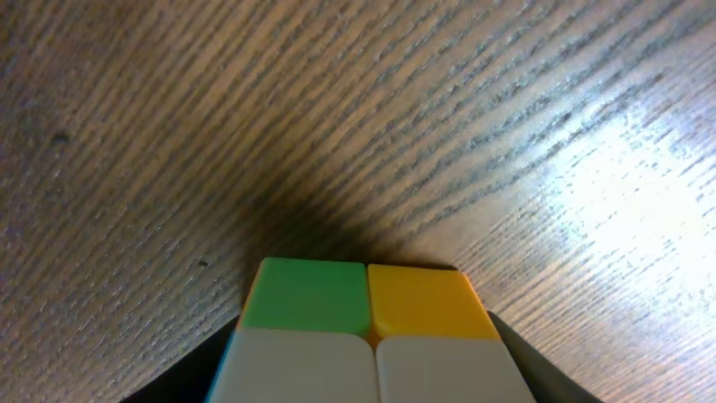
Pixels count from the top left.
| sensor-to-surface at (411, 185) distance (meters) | 0.083 |
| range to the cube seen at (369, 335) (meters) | 0.069 |
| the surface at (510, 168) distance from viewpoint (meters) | 0.082 |
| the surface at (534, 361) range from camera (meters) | 0.068 |
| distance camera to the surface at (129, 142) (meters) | 0.078 |
